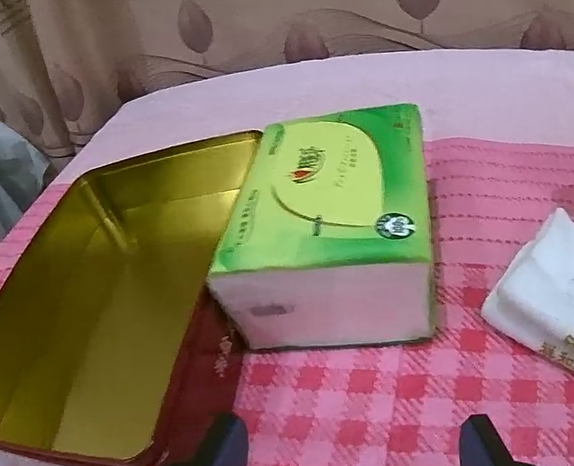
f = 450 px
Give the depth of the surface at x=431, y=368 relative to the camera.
206 mm

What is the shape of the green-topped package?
The green-topped package is shaped like a rectangular block.

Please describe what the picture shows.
The picture shows a green and white package beside an open tin with a gold-coloured interior on a pink and red checked cloth, with a folded white item to the right and a leaf-patterned fabric in the background.

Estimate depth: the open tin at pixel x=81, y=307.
322 mm

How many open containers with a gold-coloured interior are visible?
There is one open container with a gold-coloured interior.

